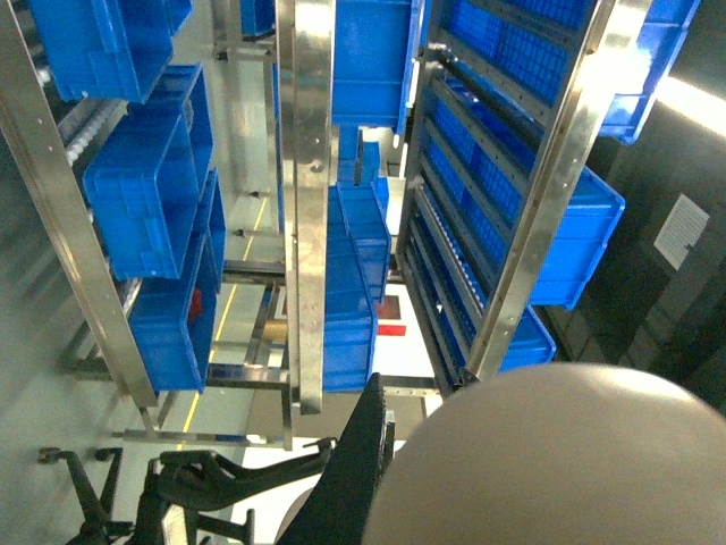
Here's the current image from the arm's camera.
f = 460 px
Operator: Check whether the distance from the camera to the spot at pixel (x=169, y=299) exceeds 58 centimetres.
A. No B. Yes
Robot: B.
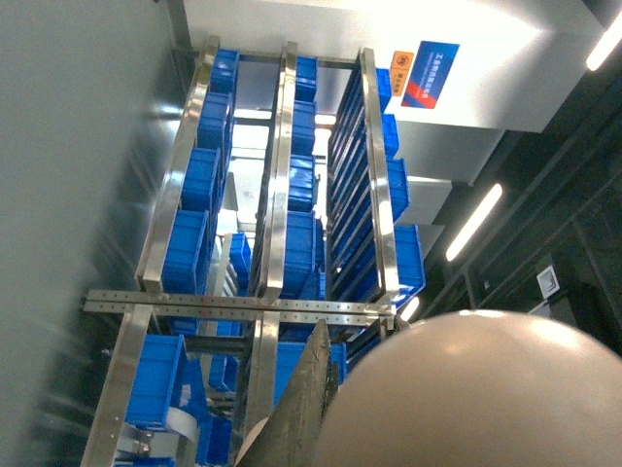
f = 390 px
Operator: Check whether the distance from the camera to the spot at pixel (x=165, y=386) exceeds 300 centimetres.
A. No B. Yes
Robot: A.
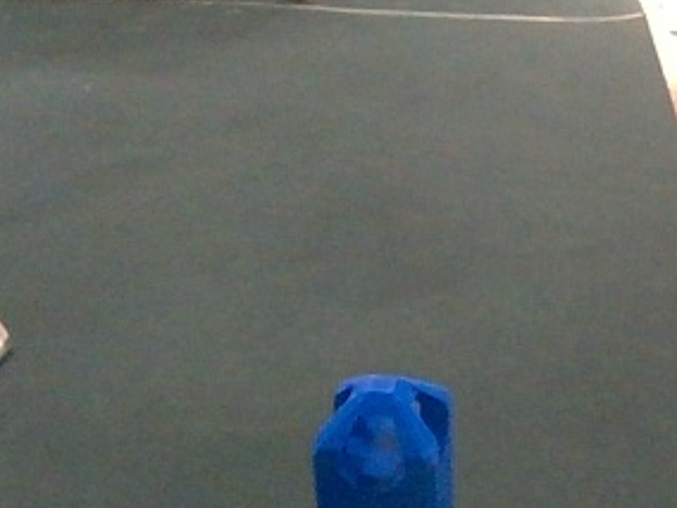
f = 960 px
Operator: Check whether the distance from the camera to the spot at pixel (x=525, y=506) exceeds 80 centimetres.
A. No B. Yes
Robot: A.
